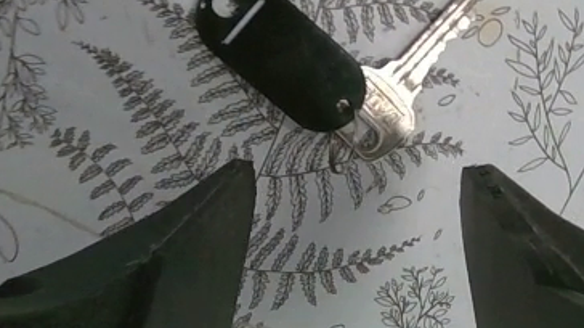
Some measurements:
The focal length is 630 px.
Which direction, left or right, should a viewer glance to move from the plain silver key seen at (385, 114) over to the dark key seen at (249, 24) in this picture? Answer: Left.
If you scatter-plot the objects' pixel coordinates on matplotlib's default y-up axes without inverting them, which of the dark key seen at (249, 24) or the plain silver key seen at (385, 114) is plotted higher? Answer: The plain silver key.
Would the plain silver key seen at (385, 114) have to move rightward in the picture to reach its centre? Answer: No.
